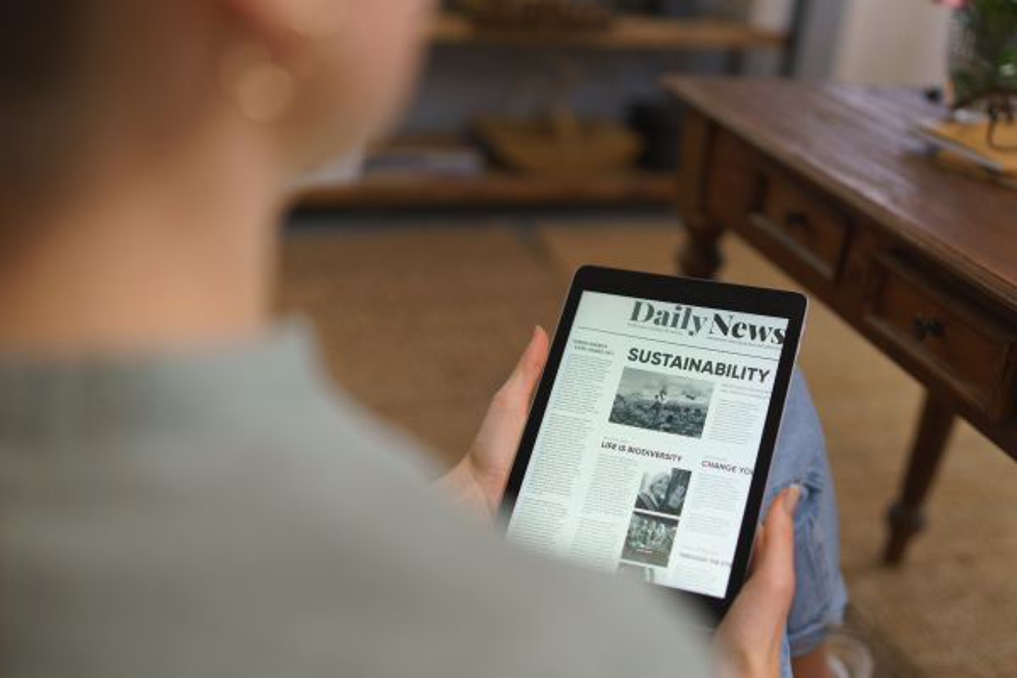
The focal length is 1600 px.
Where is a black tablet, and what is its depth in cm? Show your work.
Pixel: (655, 429)
Edge pixels: (607, 572), (705, 283)
Span in pixels = sqrt((705 - 607)**2 + (572 - 283)**2) = 305 px
Actual span ~ 21.8 cm
Depth = focal length * actual span / span in pixels = 1600 * 21.8 / 305 = 114.4 cm
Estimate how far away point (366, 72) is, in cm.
68.6
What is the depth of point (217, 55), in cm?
66.3
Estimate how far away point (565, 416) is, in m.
1.16
